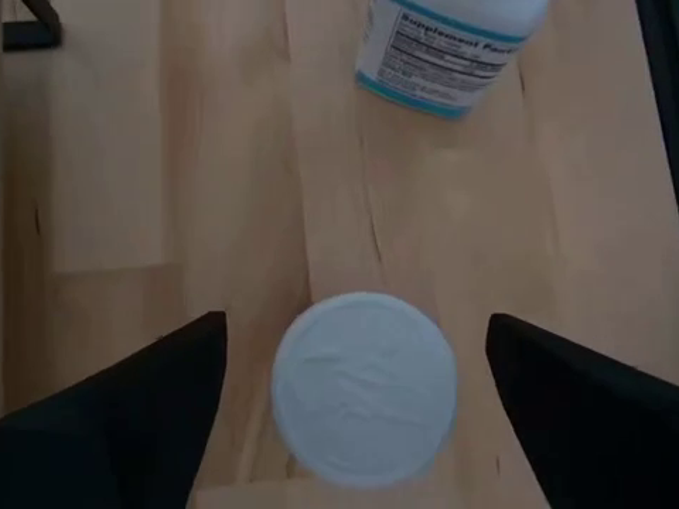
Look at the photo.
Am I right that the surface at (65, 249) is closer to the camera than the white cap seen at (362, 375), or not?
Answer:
nope
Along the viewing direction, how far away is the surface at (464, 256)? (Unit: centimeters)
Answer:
17 centimeters
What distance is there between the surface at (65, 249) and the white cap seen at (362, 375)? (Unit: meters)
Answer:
0.13 meters
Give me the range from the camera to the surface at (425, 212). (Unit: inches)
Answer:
7 inches
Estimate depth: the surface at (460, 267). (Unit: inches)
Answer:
7 inches
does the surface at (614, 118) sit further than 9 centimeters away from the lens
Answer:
yep
